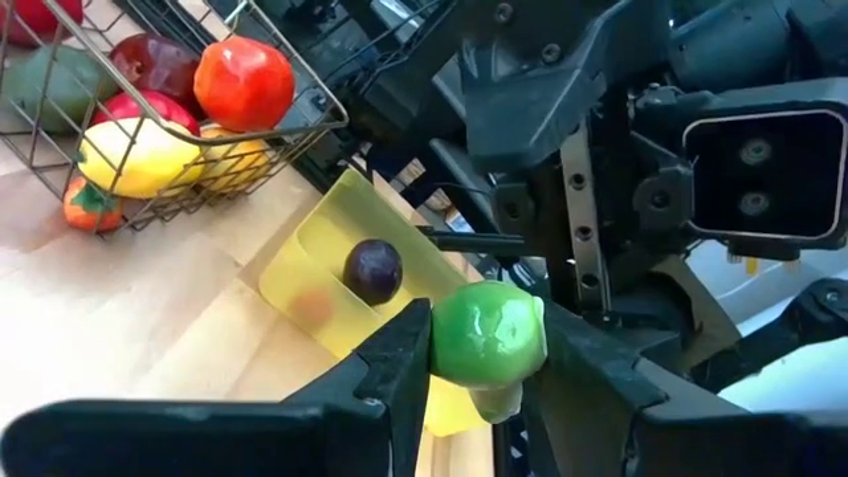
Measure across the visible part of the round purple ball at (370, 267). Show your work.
Real size ~ 6.0 cm
Edges: (352, 249), (395, 292)
Apparent size = sqrt((395 - 352)**2 + (292 - 249)**2) = 61 px
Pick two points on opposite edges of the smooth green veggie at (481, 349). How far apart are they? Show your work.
Real size ~ 2.4 cm
Edges: (463, 386), (513, 285)
Apparent size = sqrt((513 - 463)**2 + (386 - 285)**2) = 113 px
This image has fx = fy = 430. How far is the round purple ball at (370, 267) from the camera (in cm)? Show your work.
Depth = focal length * real size / apparent size = 430 * 6.0 / 61 = 42.3 cm
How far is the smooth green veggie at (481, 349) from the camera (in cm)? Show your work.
Depth = focal length * real size / apparent size = 430 * 2.4 / 113 = 9.1 cm
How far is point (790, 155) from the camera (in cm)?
14.1
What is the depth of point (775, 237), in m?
0.149
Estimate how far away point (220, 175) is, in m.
0.308
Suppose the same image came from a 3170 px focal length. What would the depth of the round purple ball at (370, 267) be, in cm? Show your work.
Depth = focal length * real size / apparent size = 3170 * 6.0 / 61 = 311.8 cm
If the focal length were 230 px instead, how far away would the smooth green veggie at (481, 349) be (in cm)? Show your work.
Depth = focal length * real size / apparent size = 230 * 2.4 / 113 = 4.9 cm
